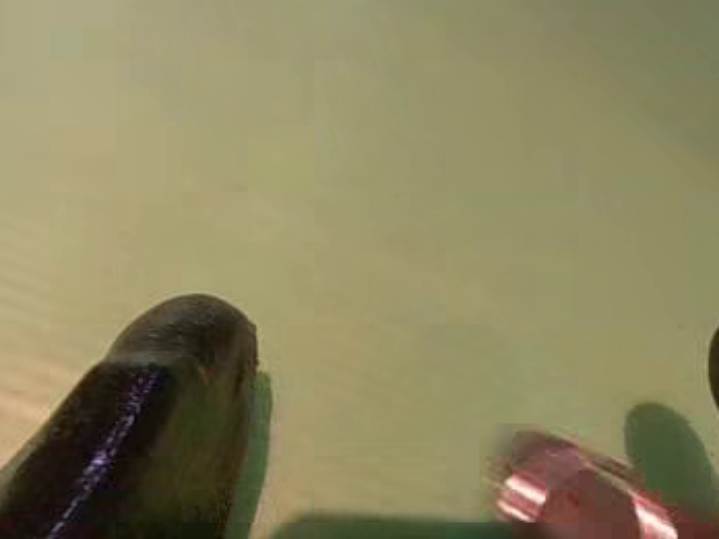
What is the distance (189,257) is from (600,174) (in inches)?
3.38

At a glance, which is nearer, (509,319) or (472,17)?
(509,319)

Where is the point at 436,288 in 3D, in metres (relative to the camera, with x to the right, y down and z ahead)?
(0.014, 0.003, 0.142)

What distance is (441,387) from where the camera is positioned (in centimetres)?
13.1

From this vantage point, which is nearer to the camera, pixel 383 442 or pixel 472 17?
pixel 383 442

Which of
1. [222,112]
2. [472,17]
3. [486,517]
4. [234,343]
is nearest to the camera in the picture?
[234,343]

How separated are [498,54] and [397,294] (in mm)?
72

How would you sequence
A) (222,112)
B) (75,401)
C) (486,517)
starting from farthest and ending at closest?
(222,112) → (486,517) → (75,401)

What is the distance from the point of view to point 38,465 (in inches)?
2.67

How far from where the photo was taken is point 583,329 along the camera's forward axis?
0.144 m

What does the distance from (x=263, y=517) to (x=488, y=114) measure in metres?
0.095

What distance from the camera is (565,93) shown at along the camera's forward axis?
0.182 m

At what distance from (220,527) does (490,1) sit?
143mm

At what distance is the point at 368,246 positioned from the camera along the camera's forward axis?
144 mm

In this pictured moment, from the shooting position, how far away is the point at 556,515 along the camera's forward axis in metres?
0.120

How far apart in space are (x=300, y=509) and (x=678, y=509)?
5.9 cm

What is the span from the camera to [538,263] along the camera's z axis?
151 mm

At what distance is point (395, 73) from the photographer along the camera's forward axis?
6.73 inches

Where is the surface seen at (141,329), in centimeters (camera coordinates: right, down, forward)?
(-2.4, 0.7, 9.4)

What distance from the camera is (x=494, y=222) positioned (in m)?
0.154

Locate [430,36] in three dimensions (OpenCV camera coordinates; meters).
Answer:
(0.016, -0.050, 0.181)

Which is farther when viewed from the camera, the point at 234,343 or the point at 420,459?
the point at 420,459

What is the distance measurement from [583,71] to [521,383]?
0.087 metres
